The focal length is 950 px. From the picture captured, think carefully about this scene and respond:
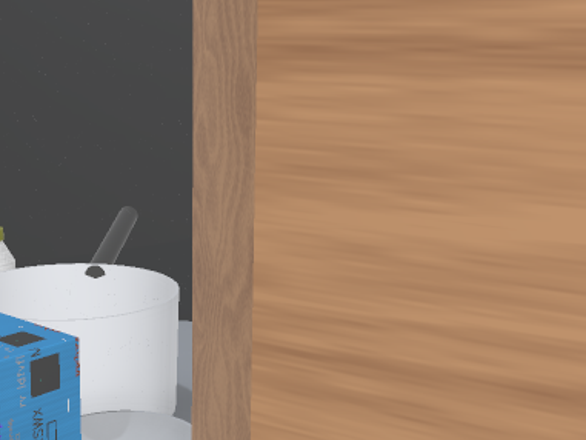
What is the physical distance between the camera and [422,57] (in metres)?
0.398

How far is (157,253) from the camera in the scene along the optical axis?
1.369 meters

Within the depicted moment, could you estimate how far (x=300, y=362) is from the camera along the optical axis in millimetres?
450

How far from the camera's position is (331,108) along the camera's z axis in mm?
422

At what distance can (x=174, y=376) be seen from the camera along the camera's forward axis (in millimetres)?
870

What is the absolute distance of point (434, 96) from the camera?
39.8 cm

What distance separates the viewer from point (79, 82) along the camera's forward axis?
132.5cm

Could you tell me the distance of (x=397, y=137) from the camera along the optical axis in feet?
1.341

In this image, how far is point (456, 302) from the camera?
0.408 meters
